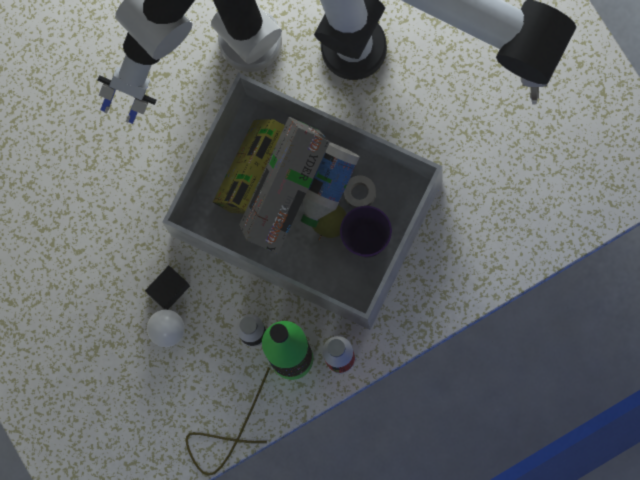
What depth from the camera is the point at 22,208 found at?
397.8 cm

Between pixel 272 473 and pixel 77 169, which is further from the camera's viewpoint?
pixel 272 473

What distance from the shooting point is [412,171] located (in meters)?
3.944

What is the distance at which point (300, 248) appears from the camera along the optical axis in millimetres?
3929

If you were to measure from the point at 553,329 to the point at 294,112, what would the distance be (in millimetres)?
862

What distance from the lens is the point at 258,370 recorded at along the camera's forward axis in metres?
3.893

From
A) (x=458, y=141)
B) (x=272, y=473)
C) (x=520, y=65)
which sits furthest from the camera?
(x=272, y=473)

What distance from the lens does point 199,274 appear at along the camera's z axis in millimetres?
3934

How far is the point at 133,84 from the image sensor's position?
3688 millimetres

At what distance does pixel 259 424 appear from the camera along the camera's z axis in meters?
3.874

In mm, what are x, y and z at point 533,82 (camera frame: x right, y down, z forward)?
(346, -255, 3543)

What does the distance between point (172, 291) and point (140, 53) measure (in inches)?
18.88

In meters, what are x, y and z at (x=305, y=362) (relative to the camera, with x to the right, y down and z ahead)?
(-0.025, 0.212, 3.784)

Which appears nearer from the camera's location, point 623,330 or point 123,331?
point 123,331

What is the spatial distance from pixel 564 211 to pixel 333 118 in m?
0.449

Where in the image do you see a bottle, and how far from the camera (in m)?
(328,183), 3.812 m

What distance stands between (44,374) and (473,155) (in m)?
0.865

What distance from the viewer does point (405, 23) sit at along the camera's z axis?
4002mm
